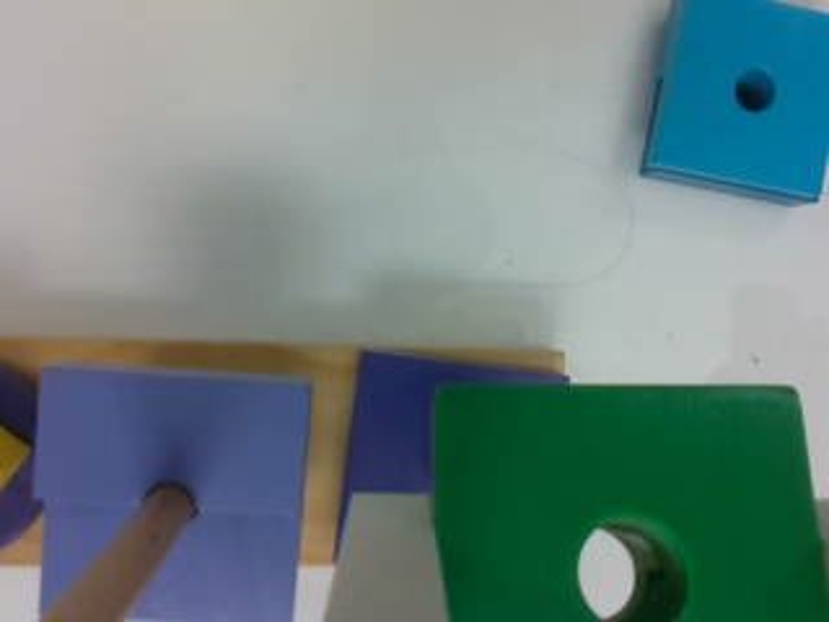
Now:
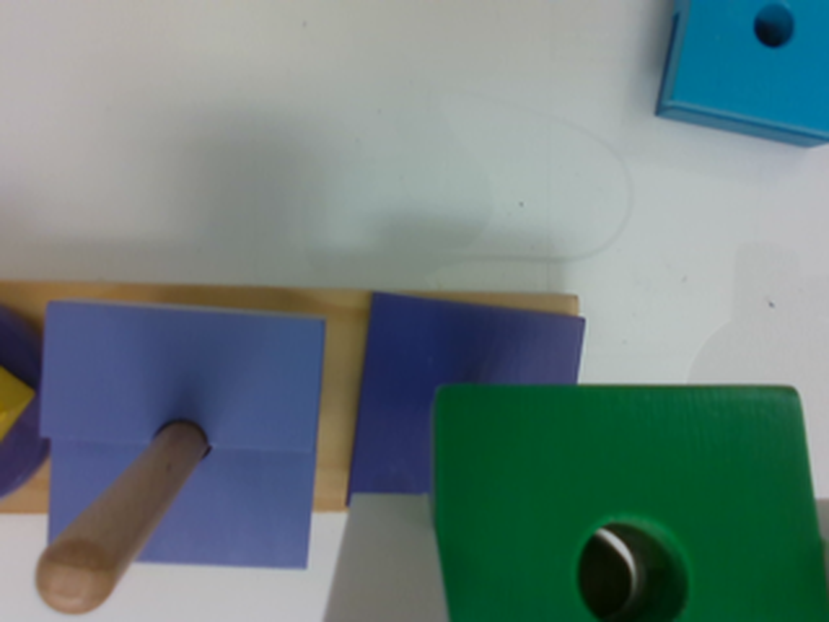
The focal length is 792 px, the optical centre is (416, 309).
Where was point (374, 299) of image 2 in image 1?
[362, 358]
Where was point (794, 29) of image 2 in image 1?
[774, 94]
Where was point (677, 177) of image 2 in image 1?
[662, 235]
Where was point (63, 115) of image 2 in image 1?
[64, 175]
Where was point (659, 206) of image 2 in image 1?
[644, 263]
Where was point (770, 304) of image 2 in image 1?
[755, 360]
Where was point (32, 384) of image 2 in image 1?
[28, 442]
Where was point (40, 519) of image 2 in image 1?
[34, 570]
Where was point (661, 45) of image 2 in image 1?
[646, 107]
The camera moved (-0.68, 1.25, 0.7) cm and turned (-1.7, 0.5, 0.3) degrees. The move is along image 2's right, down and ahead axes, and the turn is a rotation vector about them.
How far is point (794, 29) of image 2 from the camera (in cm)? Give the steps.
Match in image 1: (774, 94)
Lens distortion: small
Corrected for the turn = (774, 94) rotated by (1.7, -0.5, -0.3) degrees = (768, 68)
Disparity in y = 68 - 29 = 39 px
Pixels from centre = 68 - 309 = -241 px
Depth = (focal length * move down - pixels from centre * move ahead) / disparity = (792 * 1.25 - (-241) * 0.7) / 39 = (990 - (-168.7)) / 39 = 1158.7 / 39 = 29.7 cm
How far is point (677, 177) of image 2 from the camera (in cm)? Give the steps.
Match in image 1: (662, 235)
Lens distortion: small
Corrected for the turn = (662, 235) rotated by (1.7, -0.5, -0.3) degrees = (655, 210)
Disparity in y = 210 - 177 = 33 px
Pixels from centre = 210 - 309 = -99 px
Depth = (focal length * move down - pixels from centre * move ahead) / disparity = (792 * 1.25 - (-99) * 0.7) / 33 = (990 - (-69.3)) / 33 = 1059.3 / 33 = 32.1 cm
